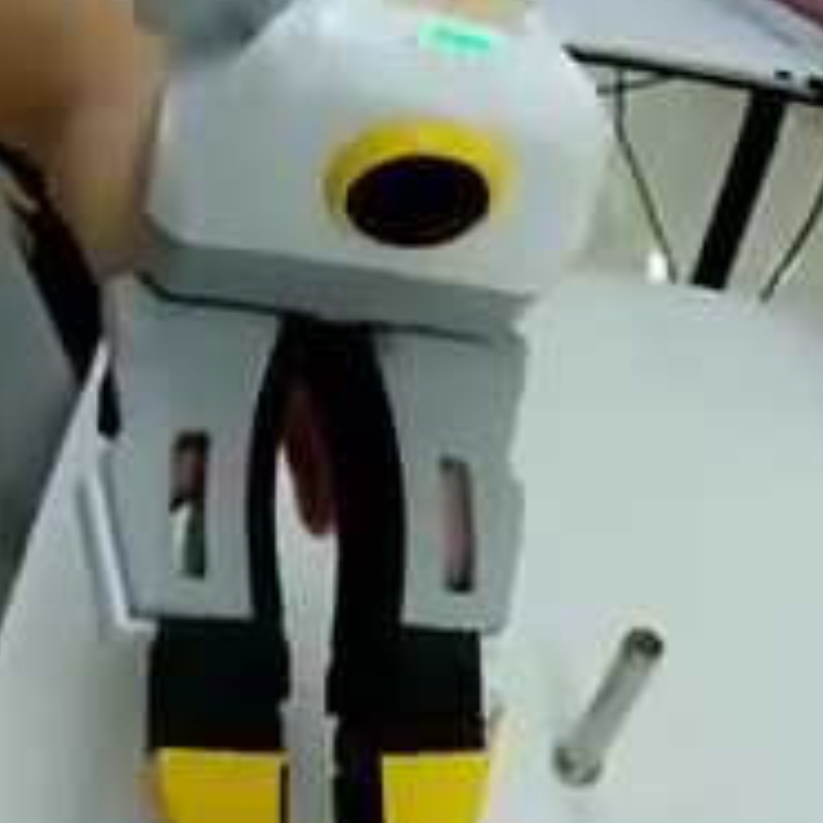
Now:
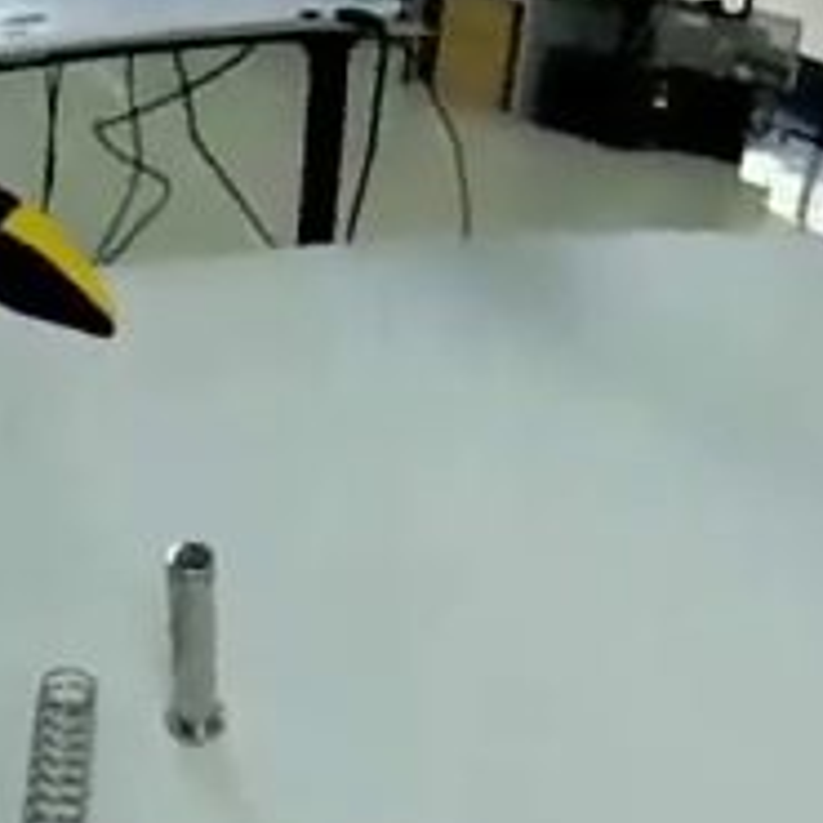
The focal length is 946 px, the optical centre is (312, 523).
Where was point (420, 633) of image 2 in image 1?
[769, 734]
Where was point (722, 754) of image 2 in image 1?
out of view
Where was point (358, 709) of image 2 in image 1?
[707, 790]
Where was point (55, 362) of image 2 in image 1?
hidden
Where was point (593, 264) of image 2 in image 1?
out of view
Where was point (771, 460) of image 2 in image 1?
out of view
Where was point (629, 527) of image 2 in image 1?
out of view
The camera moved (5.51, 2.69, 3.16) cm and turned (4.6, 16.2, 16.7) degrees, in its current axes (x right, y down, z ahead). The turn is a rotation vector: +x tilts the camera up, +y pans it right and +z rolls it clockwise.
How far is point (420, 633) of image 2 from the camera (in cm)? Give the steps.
Same point in image 1: (769, 734)
Lens distortion: too large to triangulate
Depth ~ 29.1 cm
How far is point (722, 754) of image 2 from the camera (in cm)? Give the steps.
Same point in image 1: out of view, so can't triangulate
Depth ~ 25.2 cm
